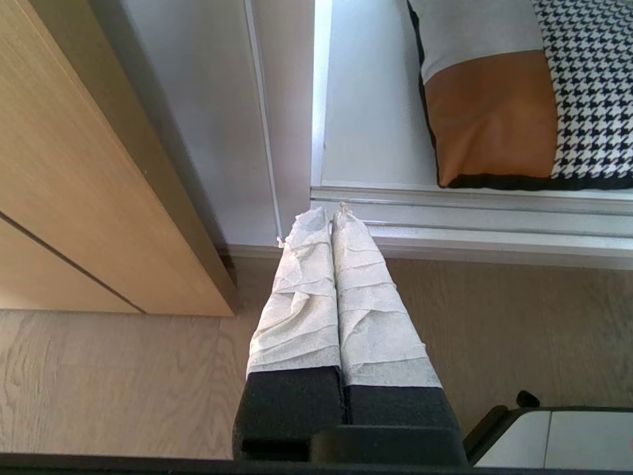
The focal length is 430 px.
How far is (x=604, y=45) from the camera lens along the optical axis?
0.729m

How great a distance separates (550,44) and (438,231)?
34.8 cm

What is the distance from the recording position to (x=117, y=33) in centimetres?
31.5

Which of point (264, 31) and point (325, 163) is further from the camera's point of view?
point (325, 163)

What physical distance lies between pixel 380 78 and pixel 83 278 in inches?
25.46

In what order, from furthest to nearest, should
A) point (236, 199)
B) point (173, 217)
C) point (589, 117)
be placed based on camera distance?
point (589, 117) > point (236, 199) > point (173, 217)

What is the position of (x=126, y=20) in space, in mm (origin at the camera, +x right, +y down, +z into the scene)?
(-140, -160, 308)

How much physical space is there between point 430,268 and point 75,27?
67.2 centimetres

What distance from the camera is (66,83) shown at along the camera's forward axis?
0.727 ft

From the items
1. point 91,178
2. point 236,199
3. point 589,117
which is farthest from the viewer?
point 589,117

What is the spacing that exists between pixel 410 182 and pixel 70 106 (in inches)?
23.88

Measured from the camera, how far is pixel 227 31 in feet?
1.050

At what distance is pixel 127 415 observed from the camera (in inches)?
25.47

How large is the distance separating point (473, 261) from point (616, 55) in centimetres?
38.9

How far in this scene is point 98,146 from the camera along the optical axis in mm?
271

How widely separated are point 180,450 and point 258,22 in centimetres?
59.7

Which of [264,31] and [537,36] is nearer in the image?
[264,31]

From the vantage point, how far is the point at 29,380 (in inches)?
26.01

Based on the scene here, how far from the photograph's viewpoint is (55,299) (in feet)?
2.042

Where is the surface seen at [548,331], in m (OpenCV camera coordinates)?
(0.382, 0.156, 0.741)

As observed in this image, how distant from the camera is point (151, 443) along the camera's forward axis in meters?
0.633

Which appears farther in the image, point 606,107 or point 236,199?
point 606,107

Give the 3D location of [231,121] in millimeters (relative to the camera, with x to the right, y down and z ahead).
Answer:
(-83, -112, 414)
